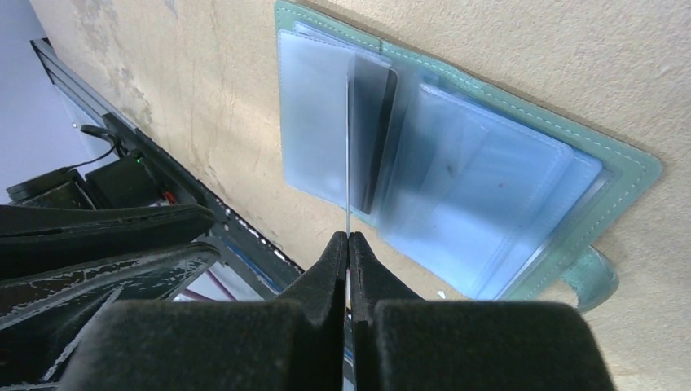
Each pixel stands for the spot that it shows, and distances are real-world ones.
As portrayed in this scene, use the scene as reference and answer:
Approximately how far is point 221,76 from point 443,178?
170 millimetres

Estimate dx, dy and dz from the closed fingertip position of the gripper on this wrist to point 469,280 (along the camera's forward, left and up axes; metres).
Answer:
(0.017, -0.057, -0.022)

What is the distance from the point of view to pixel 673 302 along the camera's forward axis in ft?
0.402

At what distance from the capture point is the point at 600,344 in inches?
5.93

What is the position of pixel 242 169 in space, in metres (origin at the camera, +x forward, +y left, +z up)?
(0.287, 0.089, 0.026)

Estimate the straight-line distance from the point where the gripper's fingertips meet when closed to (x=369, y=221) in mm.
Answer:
49

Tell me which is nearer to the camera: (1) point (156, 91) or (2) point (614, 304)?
(2) point (614, 304)

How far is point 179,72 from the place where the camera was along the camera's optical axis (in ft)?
0.883

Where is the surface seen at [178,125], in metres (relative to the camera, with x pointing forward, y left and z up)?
(0.325, 0.161, 0.071)

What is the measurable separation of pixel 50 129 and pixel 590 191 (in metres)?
0.747

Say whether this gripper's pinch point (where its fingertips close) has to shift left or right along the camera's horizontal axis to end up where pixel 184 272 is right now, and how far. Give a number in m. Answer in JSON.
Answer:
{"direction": "left", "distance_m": 0.066}

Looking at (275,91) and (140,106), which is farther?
(140,106)

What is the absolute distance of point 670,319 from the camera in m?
0.126

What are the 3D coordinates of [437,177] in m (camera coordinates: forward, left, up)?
(0.147, -0.036, 0.010)

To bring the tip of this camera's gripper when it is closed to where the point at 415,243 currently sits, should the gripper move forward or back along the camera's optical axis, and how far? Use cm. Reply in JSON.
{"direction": "forward", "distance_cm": 2.9}

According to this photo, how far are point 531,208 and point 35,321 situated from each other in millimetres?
184

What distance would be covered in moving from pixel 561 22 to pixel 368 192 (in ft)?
0.349

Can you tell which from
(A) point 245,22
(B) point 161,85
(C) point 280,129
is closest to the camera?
(A) point 245,22

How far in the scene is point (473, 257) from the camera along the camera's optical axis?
0.515 feet

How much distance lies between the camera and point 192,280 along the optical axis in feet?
0.490

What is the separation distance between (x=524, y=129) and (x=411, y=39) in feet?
0.180

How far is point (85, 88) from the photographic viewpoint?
45.9 cm

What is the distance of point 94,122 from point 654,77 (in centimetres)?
60.9

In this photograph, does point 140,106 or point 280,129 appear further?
point 140,106

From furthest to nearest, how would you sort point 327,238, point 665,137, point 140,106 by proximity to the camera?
1. point 140,106
2. point 327,238
3. point 665,137

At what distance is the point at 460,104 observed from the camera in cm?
12.5

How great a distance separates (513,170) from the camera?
12.3cm
